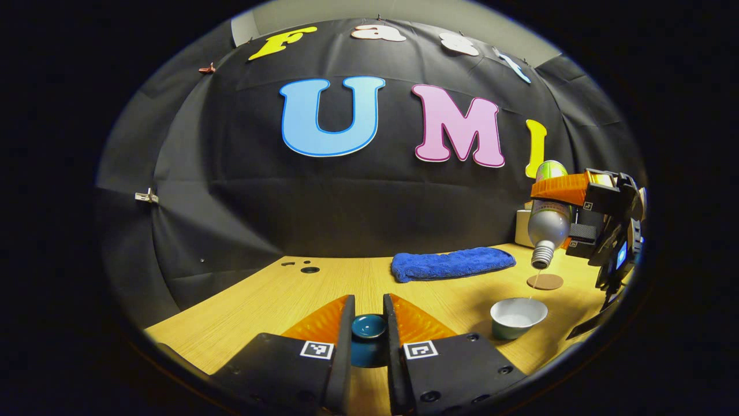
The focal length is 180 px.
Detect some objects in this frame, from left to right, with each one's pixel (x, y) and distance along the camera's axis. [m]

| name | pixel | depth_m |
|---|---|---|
| blue letter | [302, 133] | 0.466 |
| blue towel | [406, 267] | 0.444 |
| pink letter | [441, 114] | 0.488 |

